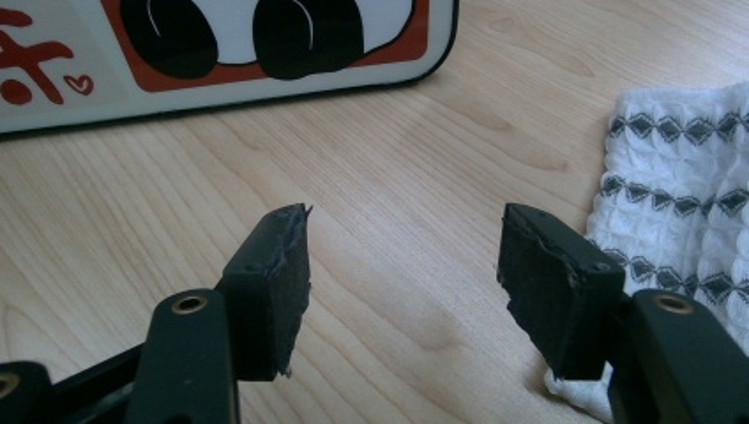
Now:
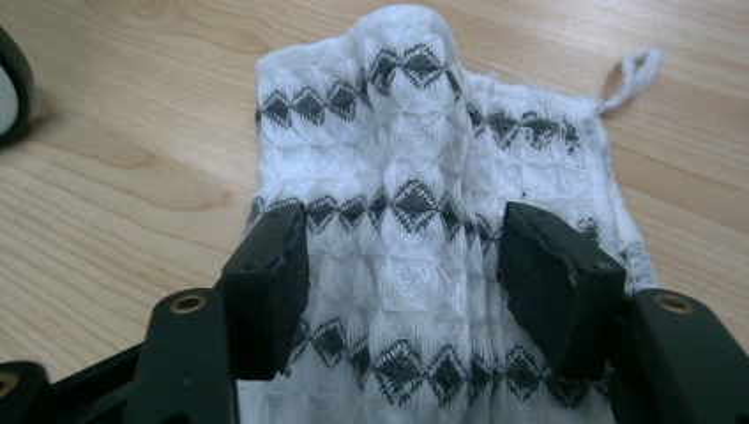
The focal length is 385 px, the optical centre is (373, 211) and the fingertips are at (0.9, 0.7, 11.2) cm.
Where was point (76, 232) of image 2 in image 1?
[456, 160]
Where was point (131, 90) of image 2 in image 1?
[490, 77]
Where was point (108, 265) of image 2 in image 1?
[481, 187]
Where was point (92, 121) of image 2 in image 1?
[463, 91]
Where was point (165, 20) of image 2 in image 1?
[513, 35]
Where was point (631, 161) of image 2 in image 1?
out of view
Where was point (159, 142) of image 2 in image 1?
[514, 117]
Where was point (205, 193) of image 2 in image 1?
[549, 159]
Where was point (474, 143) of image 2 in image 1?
out of view
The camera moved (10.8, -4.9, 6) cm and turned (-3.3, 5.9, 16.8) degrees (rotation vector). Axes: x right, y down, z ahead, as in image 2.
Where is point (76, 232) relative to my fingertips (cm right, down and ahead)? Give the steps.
Match in image 1: (456, 160)
Lens distortion: small
Without the rotation = (456, 160) rotated by (3.3, -5.9, -16.8) degrees = (395, 122)
Shift in x = 395 − 76 = 319 px
Pixels from centre = 395 − 373 = 22 px
Depth = (focal length × move right − pixels from centre × move ahead) ÷ shift = (385 × 10.8 − 22 × 6) ÷ 319 = (4158 − 132) ÷ 319 = 4026 ÷ 319 = 12.6 cm
Right of the camera = (x − centre x) × depth ÷ focal length = (76 − 373) × 12.6 ÷ 385 = -9.7 cm
Down from the camera = (y − centre y) × depth ÷ focal length = (232 − 211) × 12.6 ÷ 385 = 0.7 cm
Offset = (right, down, depth) − fingertips = (-9.7, 0.7, 12.6) − (0.9, 0.7, 11.2) = (-10.6, 0.0, 1.4) cm
Would the fingertips close on that exact spot? no
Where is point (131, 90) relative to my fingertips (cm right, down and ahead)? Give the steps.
Match in image 1: (490, 77)
Lens distortion: small
Without the rotation = (490, 77) rotated by (3.3, -5.9, -16.8) degrees = (404, 32)
Shift in x = 404 − 131 = 273 px
Pixels from centre = 404 − 373 = 31 px
Depth = (focal length × move right − pixels from centre × move ahead) ÷ shift = (385 × 10.8 − 31 × 6) ÷ 273 = (4158 − 186) ÷ 273 = 3972 ÷ 273 = 14.5 cm
Right of the camera = (x − centre x) × depth ÷ focal length = (131 − 373) × 14.5 ÷ 385 = -9.1 cm
Down from the camera = (y − centre y) × depth ÷ focal length = (90 − 211) × 14.5 ÷ 385 = -4.6 cm
Offset = (right, down, depth) − fingertips = (-9.1, -4.6, 14.5) − (0.9, 0.7, 11.2) = (-10.0, -5.3, 3.3) cm
Would the fingertips close on that exact spot? no
